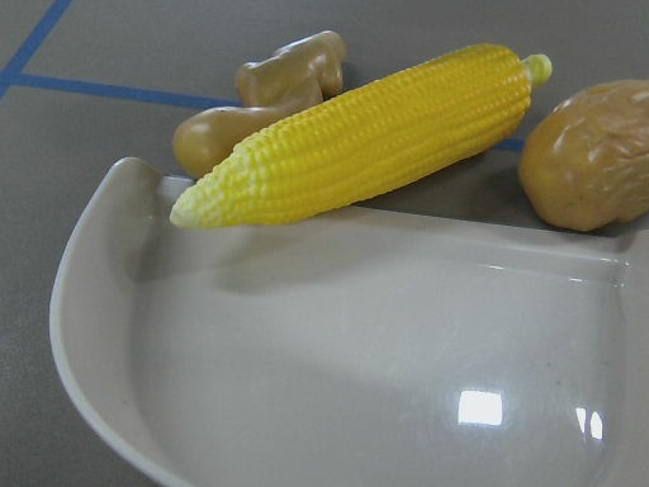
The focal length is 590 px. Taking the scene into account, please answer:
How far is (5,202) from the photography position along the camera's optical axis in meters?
0.269

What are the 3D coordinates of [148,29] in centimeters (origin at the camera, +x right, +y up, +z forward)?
(-10.6, 12.9, 36.1)

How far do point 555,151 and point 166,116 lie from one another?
19.3 cm

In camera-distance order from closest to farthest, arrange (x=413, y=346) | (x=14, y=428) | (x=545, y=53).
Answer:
(x=14, y=428) → (x=413, y=346) → (x=545, y=53)

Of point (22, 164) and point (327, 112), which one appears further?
point (22, 164)

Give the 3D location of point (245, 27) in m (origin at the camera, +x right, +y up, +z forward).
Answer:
(-0.049, 0.132, 0.367)

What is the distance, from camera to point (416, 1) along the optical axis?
401 mm

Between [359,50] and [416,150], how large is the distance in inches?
4.94

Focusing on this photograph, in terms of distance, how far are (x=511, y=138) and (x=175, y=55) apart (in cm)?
19.6

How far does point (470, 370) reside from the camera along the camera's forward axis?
0.754ft

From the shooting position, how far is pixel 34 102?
0.314 metres

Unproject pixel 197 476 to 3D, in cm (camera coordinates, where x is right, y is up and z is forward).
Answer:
(-4.3, -7.9, 19.7)

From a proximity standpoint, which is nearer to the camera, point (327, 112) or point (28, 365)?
point (28, 365)

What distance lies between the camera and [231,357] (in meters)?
0.226

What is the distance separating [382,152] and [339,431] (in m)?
0.116

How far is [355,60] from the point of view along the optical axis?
353 mm

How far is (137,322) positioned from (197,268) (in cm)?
3.4

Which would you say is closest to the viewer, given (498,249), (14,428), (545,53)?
(14,428)

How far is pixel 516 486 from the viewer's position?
202 mm

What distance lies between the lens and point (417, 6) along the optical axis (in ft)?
1.302

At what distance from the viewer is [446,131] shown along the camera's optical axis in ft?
0.872

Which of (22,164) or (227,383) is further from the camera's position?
(22,164)

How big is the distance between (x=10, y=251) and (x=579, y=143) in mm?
246
